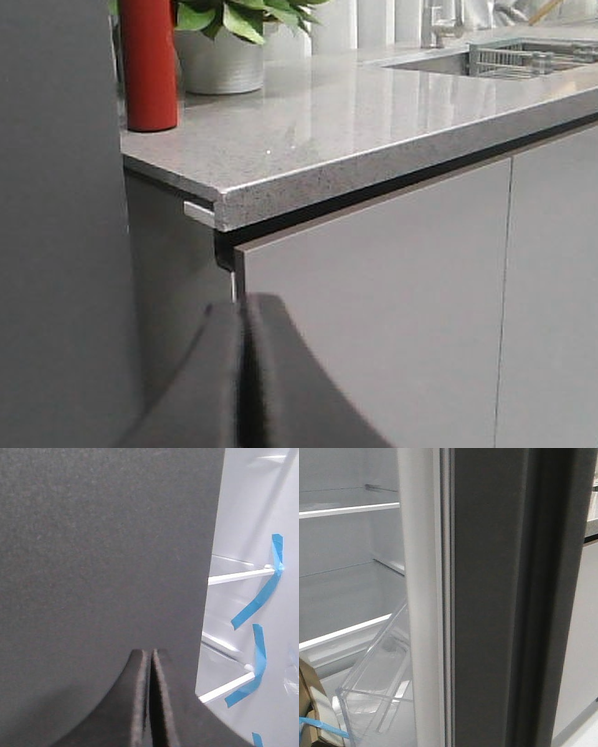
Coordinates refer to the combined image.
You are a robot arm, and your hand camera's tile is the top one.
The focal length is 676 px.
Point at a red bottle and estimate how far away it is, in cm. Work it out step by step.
Location: (144, 36)
Edge pixels: (121, 38), (174, 34)
Span in pixels = √((174 − 121)² + (38 − 34)²) = 53 px
Physical span ≈ 6.9 cm
Distance = focal length × physical span ÷ span in pixels = 676 × 6.9 ÷ 53 = 88.0 cm
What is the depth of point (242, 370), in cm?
8.9
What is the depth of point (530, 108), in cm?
98.2
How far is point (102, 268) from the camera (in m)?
0.618
